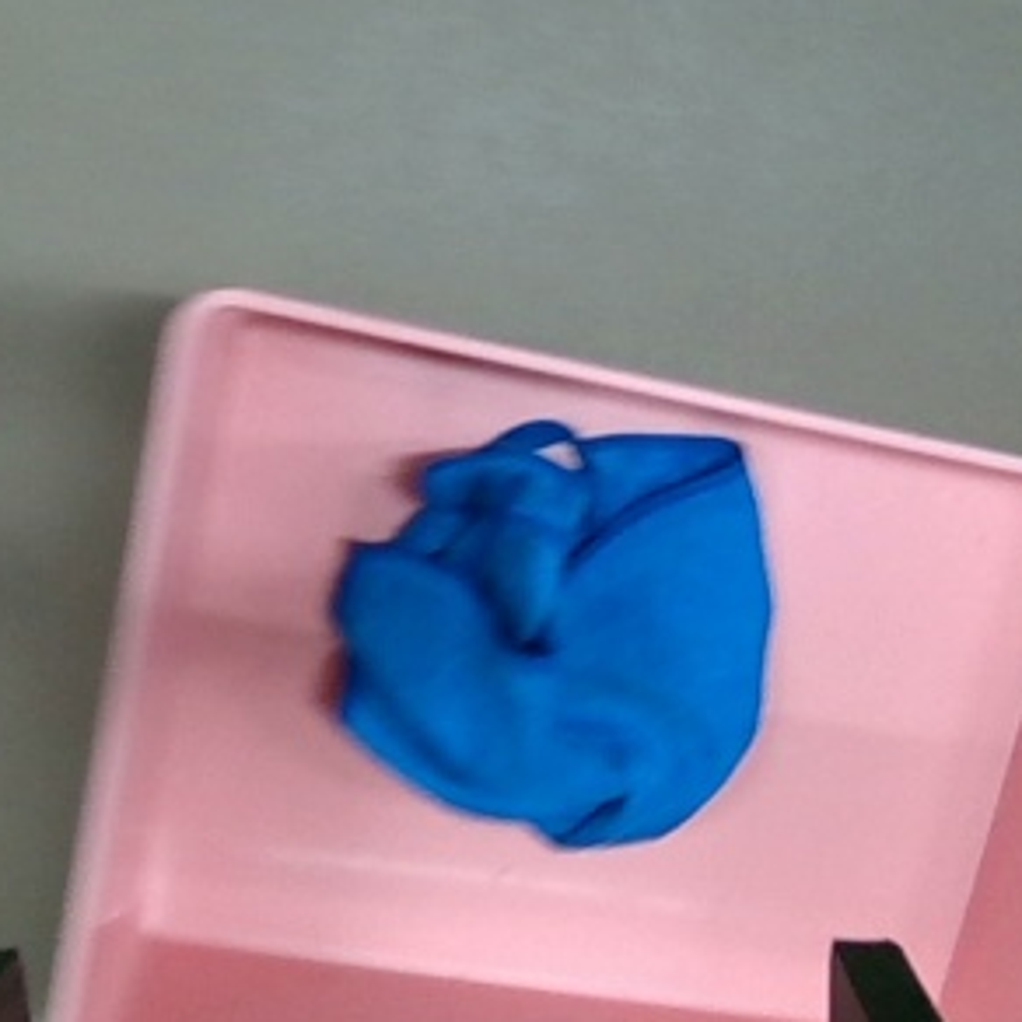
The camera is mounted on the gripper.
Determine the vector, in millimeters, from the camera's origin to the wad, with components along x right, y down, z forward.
(13, 47, 417)
